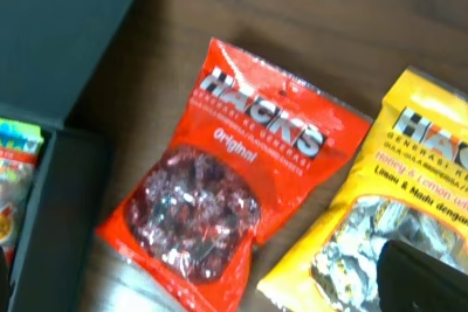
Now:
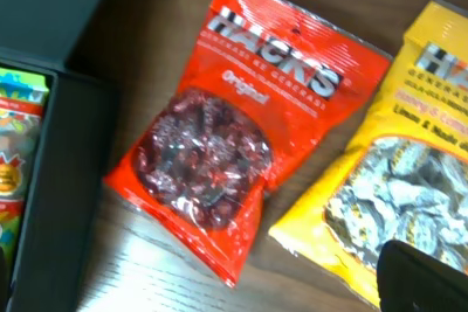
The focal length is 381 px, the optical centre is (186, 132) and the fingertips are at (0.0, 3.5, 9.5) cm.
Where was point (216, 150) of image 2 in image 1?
[206, 205]
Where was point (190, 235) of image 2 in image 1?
[179, 288]
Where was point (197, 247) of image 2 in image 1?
[186, 300]
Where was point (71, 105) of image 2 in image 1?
[68, 160]
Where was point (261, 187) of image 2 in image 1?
[250, 242]
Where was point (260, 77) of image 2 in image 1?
[249, 136]
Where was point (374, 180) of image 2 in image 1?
[358, 237]
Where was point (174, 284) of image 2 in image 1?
out of view
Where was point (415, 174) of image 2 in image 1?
[396, 232]
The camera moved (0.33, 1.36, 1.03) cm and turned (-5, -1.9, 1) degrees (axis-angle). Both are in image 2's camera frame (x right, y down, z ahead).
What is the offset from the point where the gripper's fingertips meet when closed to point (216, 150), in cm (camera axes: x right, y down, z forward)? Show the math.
Match in image 1: (206, 205)
Lens distortion: small
Corrected for the turn = (206, 205) rotated by (5, 1.9, -1) degrees = (219, 171)
Shift in y = 171 - 150 = 21 px
Pixels from centre = 171 - 132 = 39 px
Depth = (focal length * move down - pixels from centre * move ahead) / shift = (381 * 1.36 - 39 * 1.03) / 21 = (518.16 - 40.17) / 21 = 477.99 / 21 = 22.8 cm
Right of the camera = (x - centre x) * depth / focal length = (216 - 186) * 22.8 / 381 = 1.8 cm
Down from the camera = (y - centre y) * depth / focal length = (150 - 132) * 22.8 / 381 = 1.1 cm
From the fingertips = (right, down, depth) - fingertips = (1.8, 1.1, 22.8) - (0.0, 3.5, 9.5) = (1.8, -2.4, 13.3) cm
If I closed now, would that point be between the fingertips? no
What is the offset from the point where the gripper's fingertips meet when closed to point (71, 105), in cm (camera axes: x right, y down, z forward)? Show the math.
Match in image 1: (68, 160)
Lens distortion: small
Corrected for the turn = (68, 160) rotated by (5, 1.9, -1) degrees = (82, 129)
Shift in y = 129 - 105 = 24 px
Pixels from centre = 129 - 132 = -3 px
Depth = (focal length * move down - pixels from centre * move ahead) / shift = (381 * 1.36 - (-3) * 1.03) / 24 = (518.16 - (-3.09)) / 24 = 521.25 / 24 = 21.7 cm
Right of the camera = (x - centre x) * depth / focal length = (71 - 186) * 21.7 / 381 = -6.5 cm
Down from the camera = (y - centre y) * depth / focal length = (105 - 132) * 21.7 / 381 = -1.5 cm
From the fingertips = (right, down, depth) - fingertips = (-6.5, -1.5, 21.7) - (0.0, 3.5, 9.5) = (-6.5, -5.0, 12.2) cm
If I closed now, would that point be between the fingertips? no
